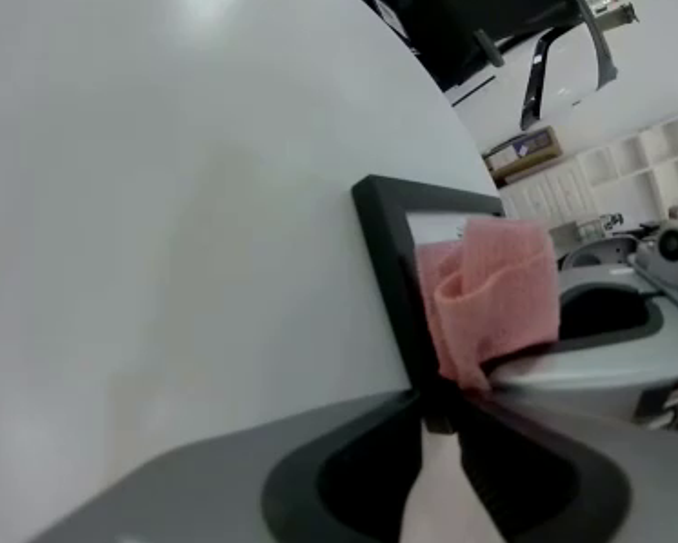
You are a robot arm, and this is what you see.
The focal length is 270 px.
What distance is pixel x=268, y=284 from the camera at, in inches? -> Estimated at 4 inches.
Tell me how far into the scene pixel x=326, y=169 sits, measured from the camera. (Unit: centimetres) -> It's roughly 12 centimetres from the lens.
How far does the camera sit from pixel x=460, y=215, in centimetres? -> Its depth is about 15 centimetres.
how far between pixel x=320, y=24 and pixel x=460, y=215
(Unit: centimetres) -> Approximately 15 centimetres.
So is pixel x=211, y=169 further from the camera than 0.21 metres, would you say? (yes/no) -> No
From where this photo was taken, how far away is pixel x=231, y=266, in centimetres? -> It's 11 centimetres away.
